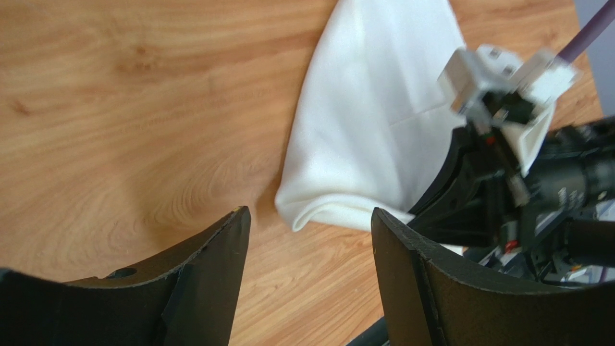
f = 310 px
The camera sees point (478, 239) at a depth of 26.2 centimeters.
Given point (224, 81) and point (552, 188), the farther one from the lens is point (224, 81).
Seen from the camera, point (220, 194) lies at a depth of 23.5 centimeters.
